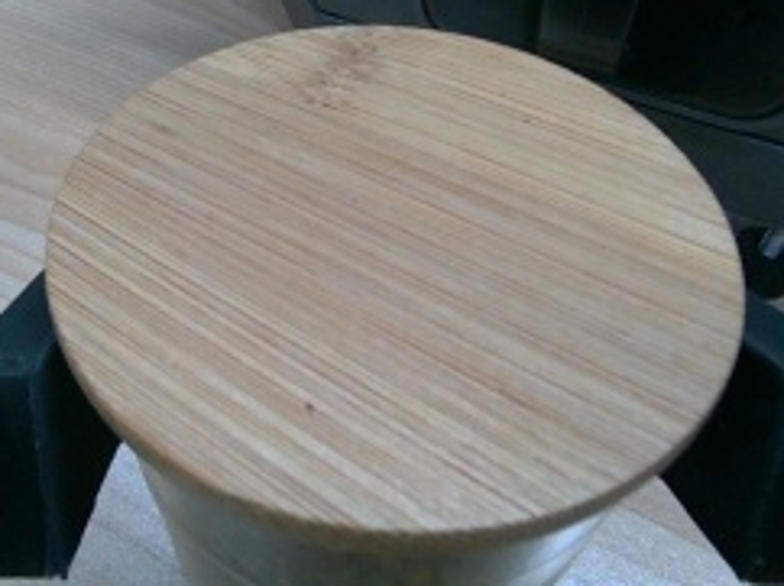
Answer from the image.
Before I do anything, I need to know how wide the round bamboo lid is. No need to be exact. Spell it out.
Two inches.
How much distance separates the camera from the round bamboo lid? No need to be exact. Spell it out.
Two inches.
